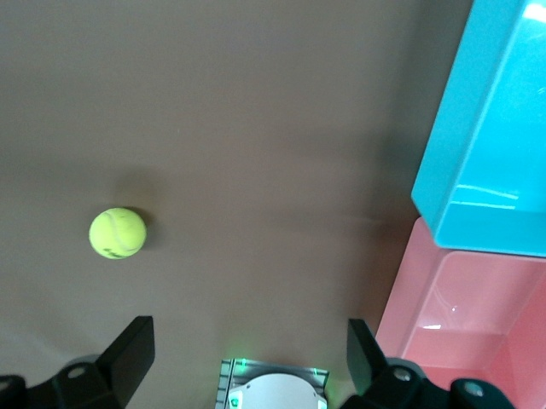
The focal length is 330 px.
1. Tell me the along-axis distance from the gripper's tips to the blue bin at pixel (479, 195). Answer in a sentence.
Along where the gripper points, the separation between its tips and the blue bin is 27.8 centimeters.
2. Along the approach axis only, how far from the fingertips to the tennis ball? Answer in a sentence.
Only counting the approach direction, the tennis ball is forward of the fingertip plane by 23.7 centimeters.
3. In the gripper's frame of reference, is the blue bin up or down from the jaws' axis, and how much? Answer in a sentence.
Aligning the fingers with the blue bin, as seen in the wrist camera, takes a vertical move of 4.1 centimeters up.
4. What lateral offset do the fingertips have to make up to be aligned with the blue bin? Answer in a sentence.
The lateral offset of the blue bin from the gripper fingertips is 28.6 centimeters right.
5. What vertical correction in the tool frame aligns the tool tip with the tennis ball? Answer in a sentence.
Measured in the wrist cam image, the tennis ball's vertical distance from the end effector's aim line is 0.4 centimeters up.
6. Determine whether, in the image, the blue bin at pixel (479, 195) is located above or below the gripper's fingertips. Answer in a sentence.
In the image, the blue bin at pixel (479, 195) is above the gripper's fingertips.
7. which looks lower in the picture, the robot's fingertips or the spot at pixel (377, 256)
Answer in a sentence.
In the picture, the robot's fingertips appear lower than the spot at pixel (377, 256).
